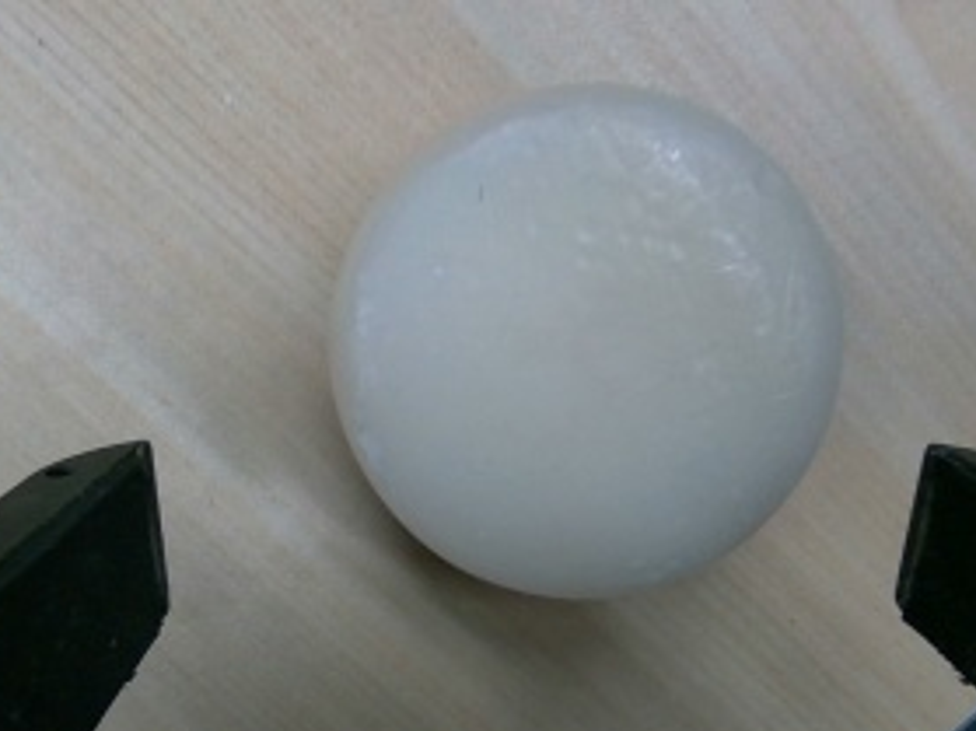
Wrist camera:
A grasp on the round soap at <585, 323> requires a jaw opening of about 6.4 centimeters.
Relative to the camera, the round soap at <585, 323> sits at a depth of 9.0 centimeters.
